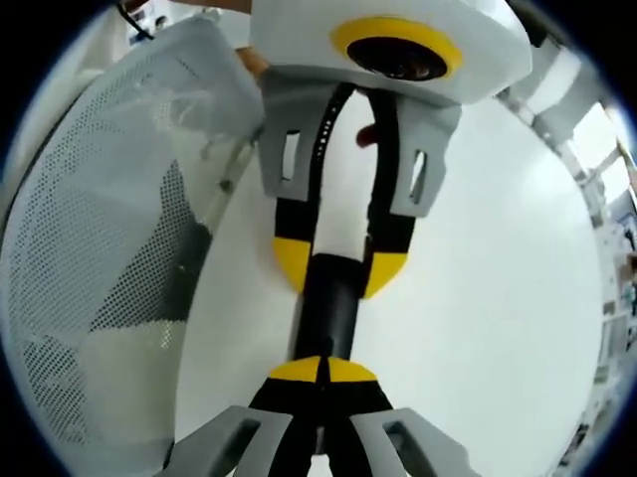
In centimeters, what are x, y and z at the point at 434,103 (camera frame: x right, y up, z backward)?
(5.1, 6.7, -6.6)

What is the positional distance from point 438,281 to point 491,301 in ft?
0.248

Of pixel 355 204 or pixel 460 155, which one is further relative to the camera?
pixel 460 155

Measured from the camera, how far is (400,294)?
0.156m

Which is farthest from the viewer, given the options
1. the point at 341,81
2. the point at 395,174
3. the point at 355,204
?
the point at 355,204

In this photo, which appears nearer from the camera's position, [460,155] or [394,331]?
[394,331]

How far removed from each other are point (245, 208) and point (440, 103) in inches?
6.28

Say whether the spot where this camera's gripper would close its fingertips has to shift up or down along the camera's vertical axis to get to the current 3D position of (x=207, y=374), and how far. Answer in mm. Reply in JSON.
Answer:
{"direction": "down", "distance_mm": 38}

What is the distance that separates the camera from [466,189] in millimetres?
196

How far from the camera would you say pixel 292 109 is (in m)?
0.079

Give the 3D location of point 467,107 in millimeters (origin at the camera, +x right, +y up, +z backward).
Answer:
(300, 300, -272)

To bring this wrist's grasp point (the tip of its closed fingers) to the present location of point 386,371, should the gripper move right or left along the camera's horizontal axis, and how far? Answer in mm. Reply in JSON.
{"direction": "right", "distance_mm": 39}

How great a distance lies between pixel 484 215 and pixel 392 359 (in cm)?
19.1

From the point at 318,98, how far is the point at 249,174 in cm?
12.4

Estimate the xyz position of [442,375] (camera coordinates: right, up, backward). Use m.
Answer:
(0.105, -0.104, -0.137)

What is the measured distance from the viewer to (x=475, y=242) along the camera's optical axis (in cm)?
17.6

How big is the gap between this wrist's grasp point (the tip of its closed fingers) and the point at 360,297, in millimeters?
37

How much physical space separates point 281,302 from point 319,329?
36mm

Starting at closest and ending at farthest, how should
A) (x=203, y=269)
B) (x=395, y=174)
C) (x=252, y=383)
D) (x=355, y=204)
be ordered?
(x=395, y=174), (x=252, y=383), (x=203, y=269), (x=355, y=204)

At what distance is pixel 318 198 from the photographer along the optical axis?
0.110 m

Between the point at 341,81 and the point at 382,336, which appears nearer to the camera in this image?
the point at 341,81

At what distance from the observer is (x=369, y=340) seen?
0.475 feet

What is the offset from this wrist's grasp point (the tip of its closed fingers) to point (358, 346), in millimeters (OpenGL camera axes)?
(17, -13, -16)

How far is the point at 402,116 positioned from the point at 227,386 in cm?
20.2

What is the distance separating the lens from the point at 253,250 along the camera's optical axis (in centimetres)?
15.9

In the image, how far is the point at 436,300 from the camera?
156 mm

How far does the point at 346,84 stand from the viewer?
0.074 m
